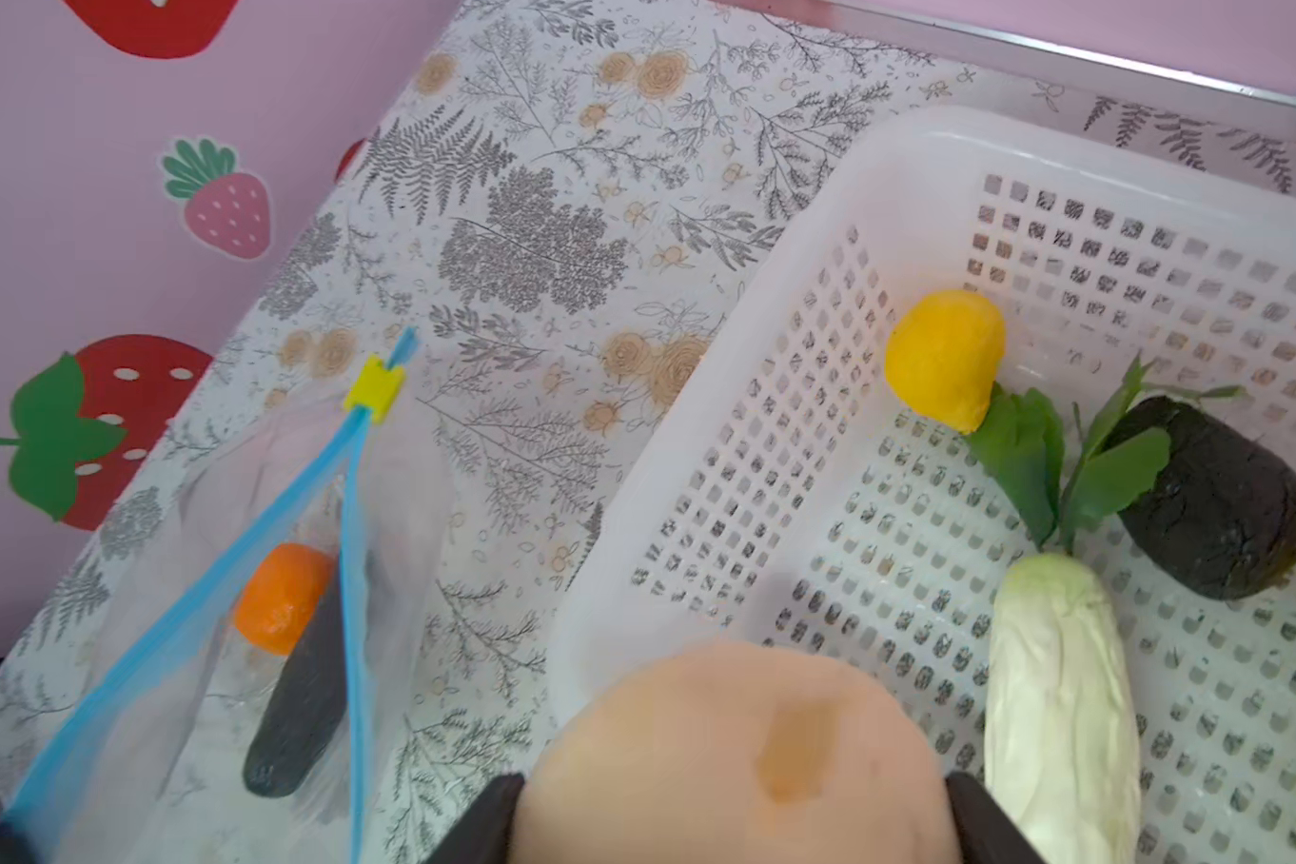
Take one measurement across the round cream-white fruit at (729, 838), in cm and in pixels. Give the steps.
True size ≈ 5.4 cm
Edge pixels: (512, 838), (955, 838)
Size in the image = 955 − 512 = 443 px
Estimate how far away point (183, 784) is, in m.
0.397
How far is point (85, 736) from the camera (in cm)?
13.3
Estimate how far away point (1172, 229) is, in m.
0.224
